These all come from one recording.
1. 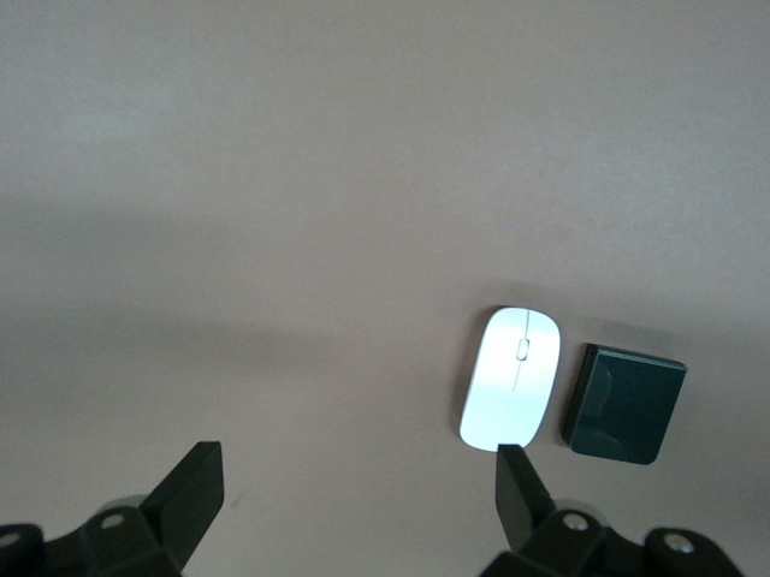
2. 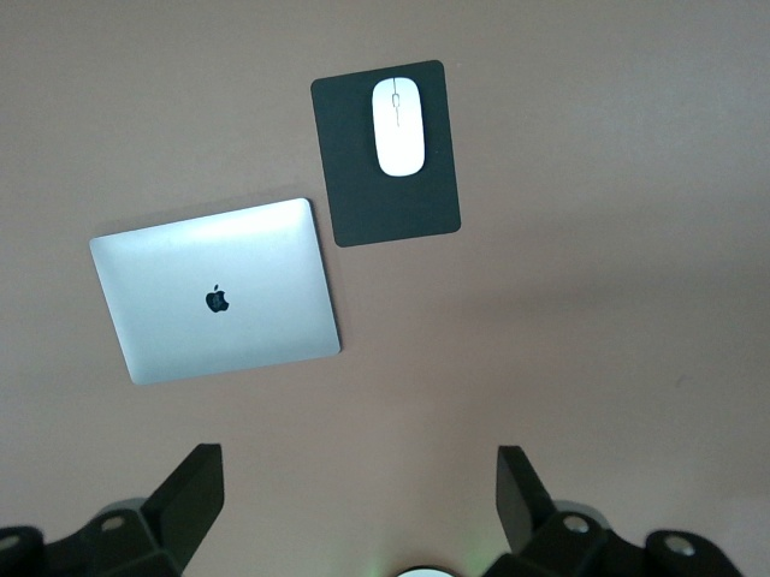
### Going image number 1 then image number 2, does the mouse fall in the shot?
No

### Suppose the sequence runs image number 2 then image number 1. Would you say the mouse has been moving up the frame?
No

